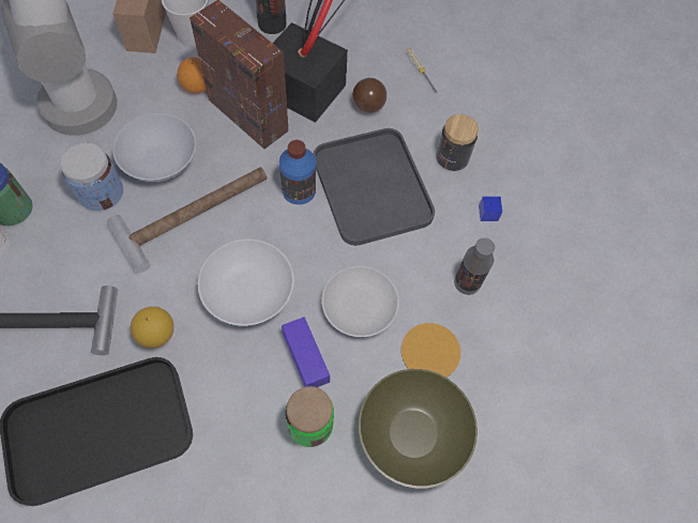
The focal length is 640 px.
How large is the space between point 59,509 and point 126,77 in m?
0.805

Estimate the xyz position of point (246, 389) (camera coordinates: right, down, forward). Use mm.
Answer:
(-160, 201, 1002)

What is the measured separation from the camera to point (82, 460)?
3.089 ft

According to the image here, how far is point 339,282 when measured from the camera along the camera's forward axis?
1.078 m

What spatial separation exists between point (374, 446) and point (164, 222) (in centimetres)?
51.5

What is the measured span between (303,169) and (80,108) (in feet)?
1.477

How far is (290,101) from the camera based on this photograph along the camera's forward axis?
122.9cm

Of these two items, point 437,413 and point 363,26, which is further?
point 363,26

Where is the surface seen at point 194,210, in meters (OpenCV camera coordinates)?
(-0.269, -0.089, 1.118)

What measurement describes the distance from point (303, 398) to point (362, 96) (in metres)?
0.596

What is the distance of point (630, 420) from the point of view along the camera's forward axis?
39.54 inches

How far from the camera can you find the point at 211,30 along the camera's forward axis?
3.488 feet

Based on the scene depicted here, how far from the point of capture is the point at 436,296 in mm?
1088

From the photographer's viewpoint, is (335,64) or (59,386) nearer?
(59,386)

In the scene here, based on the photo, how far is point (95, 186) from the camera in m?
1.070

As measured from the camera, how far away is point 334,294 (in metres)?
1.072
